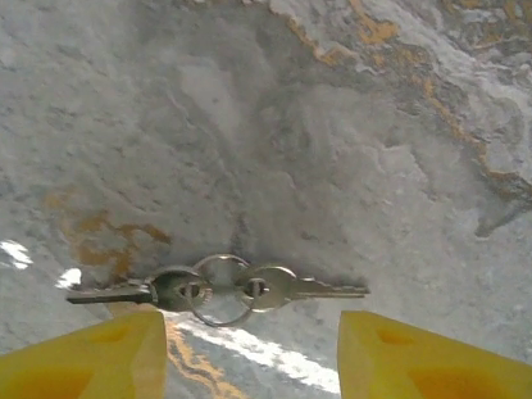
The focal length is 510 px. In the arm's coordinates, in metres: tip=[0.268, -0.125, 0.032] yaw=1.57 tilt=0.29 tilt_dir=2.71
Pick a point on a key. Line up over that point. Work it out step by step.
Key: pixel (268, 286)
Going straight down, the gripper lands at: (241, 293)
Gap right in the image ≈ 0.006 m
Gap up in the image ≈ 0.002 m
Image right, in the arm's axes = (cos(yaw), sin(yaw)) = (cos(1.57), sin(1.57)) = (0.001, 1.000)
Image up, in the arm's axes = (-sin(yaw), cos(yaw)) = (-1.000, 0.001)
Move = gap right × image right + gap up × image up = 0.006 × (0.001, 1.000) + 0.002 × (-1.000, 0.001) = (-0.002, 0.006) m
Target = tip + move = (0.268, -0.125) + (-0.002, 0.006) = (0.266, -0.119) m
Distance to move = √((-0.002)² + 0.006²) = 0.006 m
Lined up before moving (within 0.02 m)? 0.006 < 0.02, so yes
